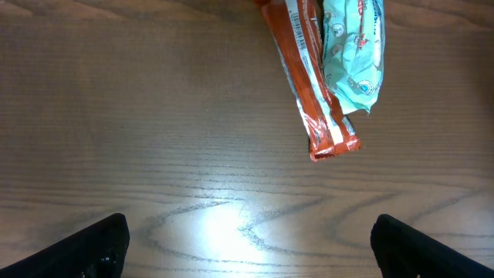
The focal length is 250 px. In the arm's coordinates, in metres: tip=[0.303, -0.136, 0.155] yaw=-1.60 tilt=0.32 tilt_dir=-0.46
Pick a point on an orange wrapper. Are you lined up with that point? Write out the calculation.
Orange wrapper: pixel (290, 15)
Spot straight below the gripper: (226, 145)
Offset right in the image ≈ 0.055 m
Offset up in the image ≈ 0.118 m
Image right, in the arm's axes = (cos(yaw), sin(yaw)) = (cos(-1.60), sin(-1.60)) = (-0.029, -1.000)
Image up, in the arm's axes = (-sin(yaw), cos(yaw)) = (1.000, -0.029)
Move = offset right * image right + offset up * image up = 0.055 * (-0.029, -1.000) + 0.118 * (1.000, -0.029) = (0.116, -0.058) m
Target = tip + move = (0.303, -0.136) + (0.116, -0.058) = (0.419, -0.194) m
Distance to move = sqrt(0.116^2 + (-0.058)^2) = 0.130 m
Lined up (within 0.02 m)? 0.130 >= 0.02, so no
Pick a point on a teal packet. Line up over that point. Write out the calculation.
Teal packet: pixel (353, 16)
Spot straight below the gripper: (226, 145)
Offset right in the image ≈ 0.103 m
Offset up in the image ≈ 0.115 m
Image right, in the arm's axes = (cos(yaw), sin(yaw)) = (cos(-1.60), sin(-1.60)) = (-0.029, -1.000)
Image up, in the arm's axes = (-sin(yaw), cos(yaw)) = (1.000, -0.029)
Move = offset right * image right + offset up * image up = 0.103 * (-0.029, -1.000) + 0.115 * (1.000, -0.029) = (0.112, -0.106) m
Target = tip + move = (0.303, -0.136) + (0.112, -0.106) = (0.415, -0.242) m
Distance to move = sqrt(0.112^2 + (-0.106)^2) = 0.154 m
Lined up before the move (within 0.02 m)? 0.154 >= 0.02, so no
